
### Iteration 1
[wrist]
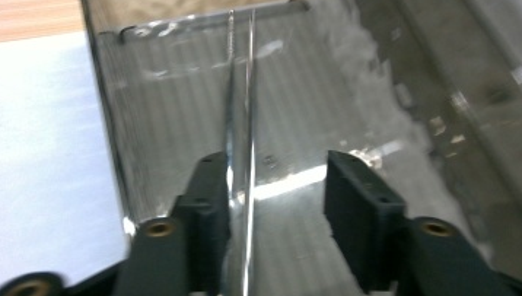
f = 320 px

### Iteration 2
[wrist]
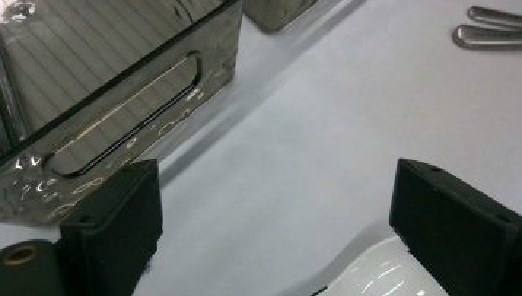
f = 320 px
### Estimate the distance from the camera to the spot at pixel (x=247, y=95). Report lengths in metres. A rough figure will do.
0.21

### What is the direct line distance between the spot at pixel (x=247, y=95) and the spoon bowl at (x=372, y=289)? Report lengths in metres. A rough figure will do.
0.14

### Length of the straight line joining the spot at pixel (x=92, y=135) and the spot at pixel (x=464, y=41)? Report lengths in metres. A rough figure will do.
0.27

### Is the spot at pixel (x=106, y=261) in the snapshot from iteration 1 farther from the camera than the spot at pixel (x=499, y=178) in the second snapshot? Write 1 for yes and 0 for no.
0

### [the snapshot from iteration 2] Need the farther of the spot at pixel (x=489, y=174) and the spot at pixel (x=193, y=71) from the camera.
spot at pixel (x=489, y=174)

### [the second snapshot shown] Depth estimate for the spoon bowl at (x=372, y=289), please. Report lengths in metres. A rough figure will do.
0.18

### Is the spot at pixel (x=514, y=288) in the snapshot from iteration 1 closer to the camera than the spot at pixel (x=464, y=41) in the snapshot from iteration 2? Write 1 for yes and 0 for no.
1

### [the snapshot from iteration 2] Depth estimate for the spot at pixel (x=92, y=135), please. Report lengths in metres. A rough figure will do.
0.18

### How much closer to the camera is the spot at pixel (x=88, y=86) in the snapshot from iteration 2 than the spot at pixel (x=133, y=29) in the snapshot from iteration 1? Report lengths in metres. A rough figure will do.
0.04

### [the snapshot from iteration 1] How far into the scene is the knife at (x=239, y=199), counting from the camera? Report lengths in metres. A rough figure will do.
0.19

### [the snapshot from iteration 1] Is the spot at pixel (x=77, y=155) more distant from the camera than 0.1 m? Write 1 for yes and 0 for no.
1

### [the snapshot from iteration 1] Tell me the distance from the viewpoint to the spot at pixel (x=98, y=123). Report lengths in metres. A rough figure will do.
0.20

